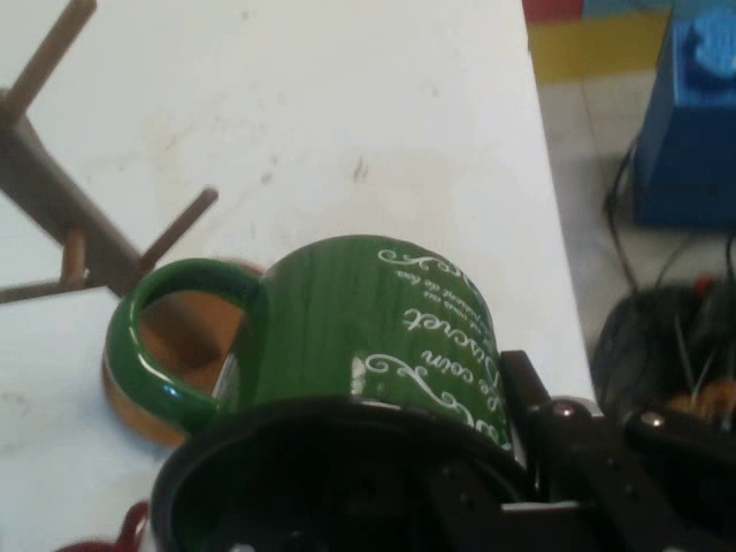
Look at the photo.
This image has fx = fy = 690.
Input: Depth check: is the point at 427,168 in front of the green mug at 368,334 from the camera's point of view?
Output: nope
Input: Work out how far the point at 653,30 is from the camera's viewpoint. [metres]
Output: 1.20 m
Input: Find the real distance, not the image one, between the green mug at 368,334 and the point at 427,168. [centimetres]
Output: 45 cm
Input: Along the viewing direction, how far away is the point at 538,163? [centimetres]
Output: 56 cm
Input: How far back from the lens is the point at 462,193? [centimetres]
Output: 56 cm
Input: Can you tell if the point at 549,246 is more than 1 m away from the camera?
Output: nope
